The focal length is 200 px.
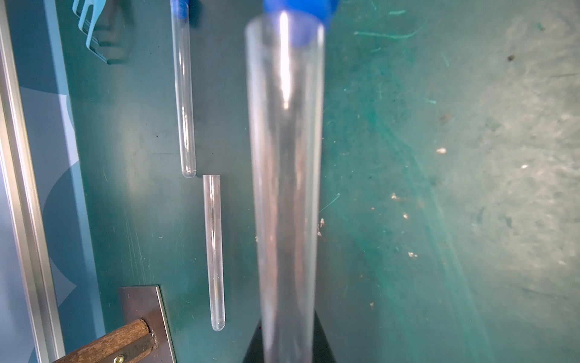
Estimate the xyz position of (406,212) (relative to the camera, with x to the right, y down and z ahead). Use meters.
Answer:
(0.069, 0.008, 0.116)

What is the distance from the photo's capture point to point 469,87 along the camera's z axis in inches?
3.83

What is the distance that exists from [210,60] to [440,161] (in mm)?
193

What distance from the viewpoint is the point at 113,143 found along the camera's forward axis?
0.298 m

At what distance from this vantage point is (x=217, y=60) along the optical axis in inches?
6.97

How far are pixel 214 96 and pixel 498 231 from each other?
214mm

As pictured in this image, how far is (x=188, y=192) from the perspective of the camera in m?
0.219

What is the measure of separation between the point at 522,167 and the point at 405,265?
0.224 feet

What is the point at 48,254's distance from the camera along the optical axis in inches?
13.66

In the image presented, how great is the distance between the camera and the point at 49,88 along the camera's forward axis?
360 mm

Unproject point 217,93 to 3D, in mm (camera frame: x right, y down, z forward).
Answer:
(-61, -87, 181)

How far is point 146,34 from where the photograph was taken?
0.742ft

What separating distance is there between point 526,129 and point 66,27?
0.579m

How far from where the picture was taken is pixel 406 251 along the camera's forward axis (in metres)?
0.119

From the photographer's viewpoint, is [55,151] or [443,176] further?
[55,151]

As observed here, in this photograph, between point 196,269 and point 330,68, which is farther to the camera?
point 196,269

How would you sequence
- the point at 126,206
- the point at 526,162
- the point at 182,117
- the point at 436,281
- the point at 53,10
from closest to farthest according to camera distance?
the point at 526,162, the point at 436,281, the point at 182,117, the point at 126,206, the point at 53,10

